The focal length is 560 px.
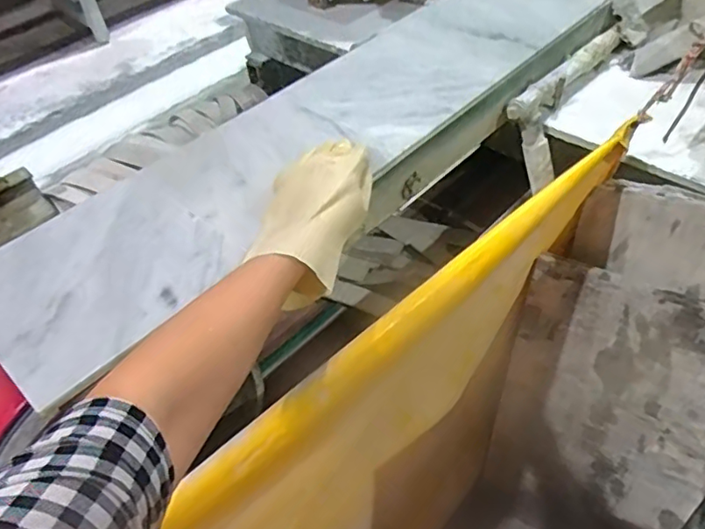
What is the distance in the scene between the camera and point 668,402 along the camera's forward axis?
73.8 centimetres

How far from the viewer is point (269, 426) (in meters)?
0.477

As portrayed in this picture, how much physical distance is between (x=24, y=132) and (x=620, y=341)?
2.369 meters

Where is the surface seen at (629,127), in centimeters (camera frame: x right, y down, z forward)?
(29.1, -14.4, 58.7)

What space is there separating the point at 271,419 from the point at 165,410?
171mm

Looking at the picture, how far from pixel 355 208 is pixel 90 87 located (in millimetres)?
2531

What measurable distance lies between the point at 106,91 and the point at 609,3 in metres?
2.373

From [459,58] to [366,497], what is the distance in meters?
0.594

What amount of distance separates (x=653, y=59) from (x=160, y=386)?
2.523 feet

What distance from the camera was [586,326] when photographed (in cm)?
74.0

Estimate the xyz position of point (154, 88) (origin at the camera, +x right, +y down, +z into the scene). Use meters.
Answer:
(-0.920, -0.817, 2.642)

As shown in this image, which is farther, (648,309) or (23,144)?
(23,144)

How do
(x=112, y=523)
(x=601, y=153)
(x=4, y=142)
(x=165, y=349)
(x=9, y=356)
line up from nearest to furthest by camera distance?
(x=112, y=523)
(x=165, y=349)
(x=9, y=356)
(x=601, y=153)
(x=4, y=142)

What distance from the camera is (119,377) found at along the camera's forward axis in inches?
12.61

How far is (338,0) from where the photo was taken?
1.059 meters

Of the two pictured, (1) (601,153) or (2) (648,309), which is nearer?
(1) (601,153)

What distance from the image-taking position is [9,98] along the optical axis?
2350 millimetres

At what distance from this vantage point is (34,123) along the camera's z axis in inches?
92.24

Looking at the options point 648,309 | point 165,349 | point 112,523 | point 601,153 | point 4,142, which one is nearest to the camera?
point 112,523

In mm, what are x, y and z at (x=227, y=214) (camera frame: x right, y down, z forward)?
(-121, -49, 548)

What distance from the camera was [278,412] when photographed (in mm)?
483

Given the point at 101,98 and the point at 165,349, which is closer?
the point at 165,349

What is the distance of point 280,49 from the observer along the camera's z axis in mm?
1259
